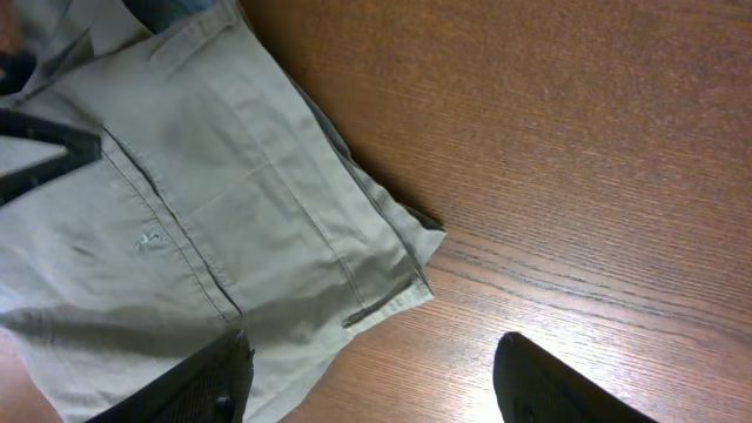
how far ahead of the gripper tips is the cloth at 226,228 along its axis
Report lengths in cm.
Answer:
14.8 centimetres.
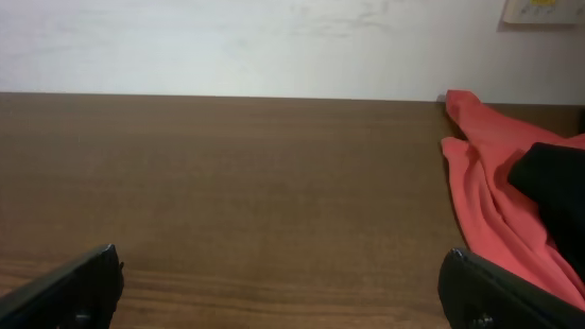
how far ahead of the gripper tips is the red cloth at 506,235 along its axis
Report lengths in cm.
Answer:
18.4 centimetres.
